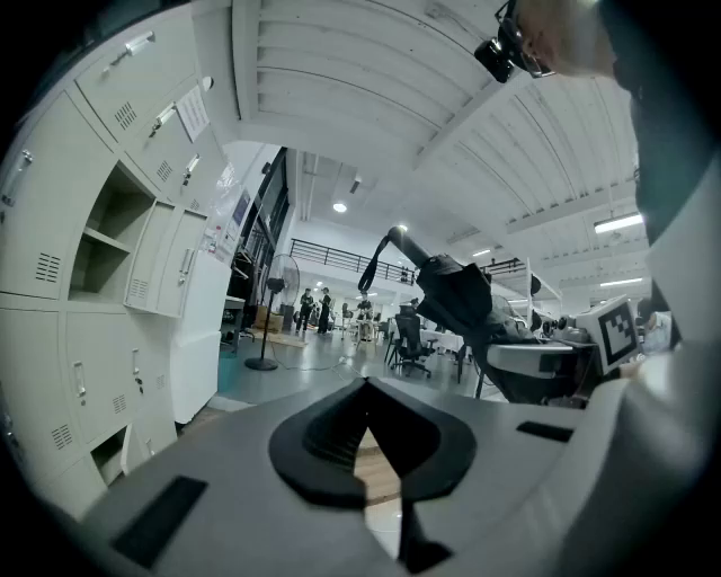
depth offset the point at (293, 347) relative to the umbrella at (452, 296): 2.83 m.
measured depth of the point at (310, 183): 4.87 m.
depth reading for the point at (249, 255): 2.33 m.
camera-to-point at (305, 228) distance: 6.03 m.
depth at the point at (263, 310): 3.95 m.
